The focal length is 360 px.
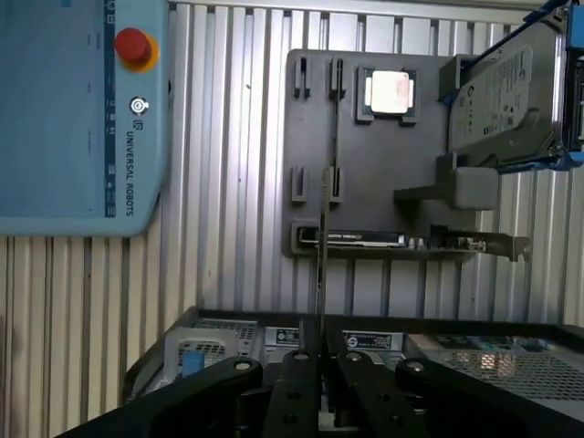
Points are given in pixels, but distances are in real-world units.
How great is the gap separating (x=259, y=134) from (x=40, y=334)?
0.31 meters

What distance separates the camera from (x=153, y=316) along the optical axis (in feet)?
1.24

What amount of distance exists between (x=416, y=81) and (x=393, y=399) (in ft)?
1.16

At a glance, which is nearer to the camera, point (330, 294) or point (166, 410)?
point (166, 410)

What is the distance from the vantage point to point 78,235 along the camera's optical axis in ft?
1.12

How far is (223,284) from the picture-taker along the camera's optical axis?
382 millimetres

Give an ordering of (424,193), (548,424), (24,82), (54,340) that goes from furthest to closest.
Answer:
(54,340) > (24,82) > (424,193) > (548,424)

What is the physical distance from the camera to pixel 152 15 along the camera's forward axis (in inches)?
13.05

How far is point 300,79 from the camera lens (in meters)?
0.36

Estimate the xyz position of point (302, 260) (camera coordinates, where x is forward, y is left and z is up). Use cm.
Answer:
(38.5, -1.2, -4.0)

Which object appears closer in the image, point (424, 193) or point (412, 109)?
point (424, 193)

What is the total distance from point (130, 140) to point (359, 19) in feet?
0.89

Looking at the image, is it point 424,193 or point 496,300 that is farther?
point 496,300

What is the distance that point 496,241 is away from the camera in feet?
0.93

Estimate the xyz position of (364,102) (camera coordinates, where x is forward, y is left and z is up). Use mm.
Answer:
(363, -74, 122)

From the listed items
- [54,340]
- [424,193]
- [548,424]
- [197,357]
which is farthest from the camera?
[54,340]

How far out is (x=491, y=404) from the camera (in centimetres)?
8.3

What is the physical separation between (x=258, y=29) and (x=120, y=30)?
135 millimetres

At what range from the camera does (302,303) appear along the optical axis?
38.6cm

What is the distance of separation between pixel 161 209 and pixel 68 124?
116 mm

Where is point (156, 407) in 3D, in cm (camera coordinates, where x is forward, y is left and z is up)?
(8.1, 3.1, -4.2)

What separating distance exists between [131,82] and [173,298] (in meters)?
0.22

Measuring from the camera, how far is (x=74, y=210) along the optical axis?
34.1 centimetres
